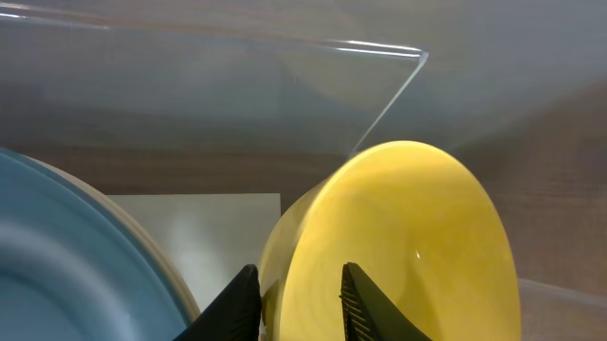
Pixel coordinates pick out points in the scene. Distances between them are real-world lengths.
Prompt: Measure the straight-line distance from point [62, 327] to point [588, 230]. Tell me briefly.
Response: Roughly 30.3 centimetres in a straight line.

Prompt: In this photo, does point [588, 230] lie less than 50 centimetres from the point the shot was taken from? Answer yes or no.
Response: Yes.

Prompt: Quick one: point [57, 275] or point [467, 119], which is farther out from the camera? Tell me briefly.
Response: Point [467, 119] lies farther out.

